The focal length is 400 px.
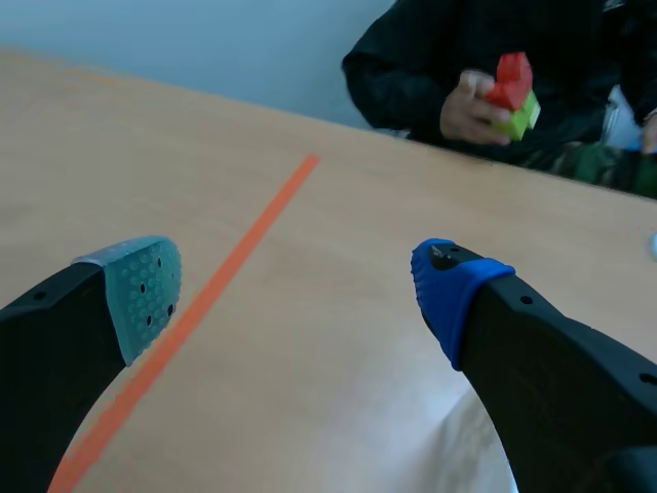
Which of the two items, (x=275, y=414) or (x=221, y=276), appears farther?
(x=221, y=276)

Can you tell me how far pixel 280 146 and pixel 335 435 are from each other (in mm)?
417

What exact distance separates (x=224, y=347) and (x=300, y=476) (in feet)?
0.428

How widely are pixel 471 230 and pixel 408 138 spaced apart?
248 millimetres

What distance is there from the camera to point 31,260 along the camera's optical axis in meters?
0.430

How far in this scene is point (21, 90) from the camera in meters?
0.686

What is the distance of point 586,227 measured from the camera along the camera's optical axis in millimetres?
504

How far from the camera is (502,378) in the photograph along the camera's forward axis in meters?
0.090

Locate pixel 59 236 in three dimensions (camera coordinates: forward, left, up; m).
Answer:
(0.456, 0.317, 0.009)

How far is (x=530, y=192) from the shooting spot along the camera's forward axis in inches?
21.59

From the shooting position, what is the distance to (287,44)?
956mm

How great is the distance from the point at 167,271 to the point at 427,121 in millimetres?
567

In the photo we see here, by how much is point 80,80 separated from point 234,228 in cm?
50.9

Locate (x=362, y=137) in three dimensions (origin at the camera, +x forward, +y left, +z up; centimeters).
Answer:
(62.6, -4.3, 16.7)

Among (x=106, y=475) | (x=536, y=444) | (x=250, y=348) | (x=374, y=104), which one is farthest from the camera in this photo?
(x=374, y=104)

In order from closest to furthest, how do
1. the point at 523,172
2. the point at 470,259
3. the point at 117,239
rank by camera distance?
the point at 470,259 < the point at 117,239 < the point at 523,172

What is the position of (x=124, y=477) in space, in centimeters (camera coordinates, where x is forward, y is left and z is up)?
(29.4, 15.6, -17.3)

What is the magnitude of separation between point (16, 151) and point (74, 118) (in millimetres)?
104

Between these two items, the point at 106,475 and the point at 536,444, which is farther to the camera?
the point at 106,475

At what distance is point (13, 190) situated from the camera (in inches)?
19.98

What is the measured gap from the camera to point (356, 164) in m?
0.575

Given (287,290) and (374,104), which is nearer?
(287,290)

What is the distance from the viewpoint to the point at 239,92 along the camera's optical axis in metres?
1.026
